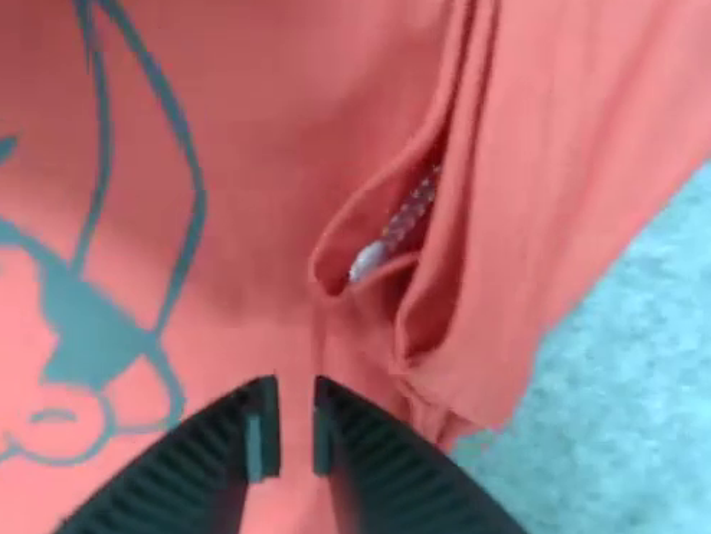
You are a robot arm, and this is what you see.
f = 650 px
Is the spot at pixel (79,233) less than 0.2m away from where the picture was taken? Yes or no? Yes
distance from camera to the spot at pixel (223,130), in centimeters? 13.0cm
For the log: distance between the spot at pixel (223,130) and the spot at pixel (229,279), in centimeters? 3.4cm
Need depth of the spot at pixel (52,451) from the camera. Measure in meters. 0.157m
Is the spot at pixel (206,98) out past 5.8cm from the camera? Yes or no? Yes
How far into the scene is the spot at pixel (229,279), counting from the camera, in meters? 0.146m
